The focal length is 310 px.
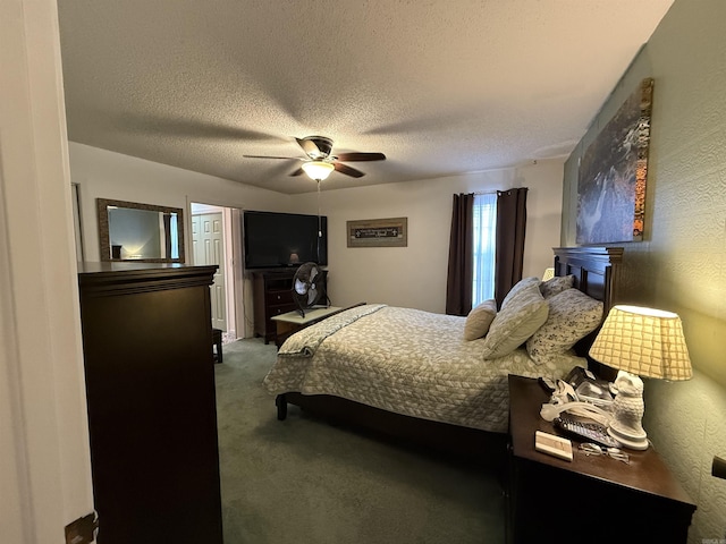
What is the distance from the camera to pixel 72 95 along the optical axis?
1.90 m

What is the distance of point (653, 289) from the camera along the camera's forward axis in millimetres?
1342

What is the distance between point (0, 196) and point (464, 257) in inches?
157

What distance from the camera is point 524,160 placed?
3377 mm

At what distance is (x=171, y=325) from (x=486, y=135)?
106 inches

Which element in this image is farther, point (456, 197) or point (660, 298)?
point (456, 197)

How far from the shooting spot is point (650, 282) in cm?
137

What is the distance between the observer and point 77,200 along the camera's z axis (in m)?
2.87

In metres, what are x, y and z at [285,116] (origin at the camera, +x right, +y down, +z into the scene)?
(-0.56, -1.12, 2.21)

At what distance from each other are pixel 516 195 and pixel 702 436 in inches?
120

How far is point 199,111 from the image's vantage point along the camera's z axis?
2.14 m

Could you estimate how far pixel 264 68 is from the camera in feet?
5.41

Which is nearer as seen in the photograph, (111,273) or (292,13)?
(111,273)

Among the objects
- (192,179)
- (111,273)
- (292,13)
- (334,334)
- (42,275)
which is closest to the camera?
(42,275)

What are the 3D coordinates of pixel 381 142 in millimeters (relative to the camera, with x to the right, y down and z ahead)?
(170, -1177, 2785)

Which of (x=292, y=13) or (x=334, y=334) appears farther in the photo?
(x=334, y=334)

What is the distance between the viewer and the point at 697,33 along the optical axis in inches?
42.4

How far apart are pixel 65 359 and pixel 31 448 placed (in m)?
0.12

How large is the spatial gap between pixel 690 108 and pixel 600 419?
119 cm

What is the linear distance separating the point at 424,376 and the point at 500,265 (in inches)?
93.2

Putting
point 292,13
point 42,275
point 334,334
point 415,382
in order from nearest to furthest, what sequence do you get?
1. point 42,275
2. point 292,13
3. point 415,382
4. point 334,334

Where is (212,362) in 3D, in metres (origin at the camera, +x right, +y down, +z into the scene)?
(-0.53, 0.32, 1.09)

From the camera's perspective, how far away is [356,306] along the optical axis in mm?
3553
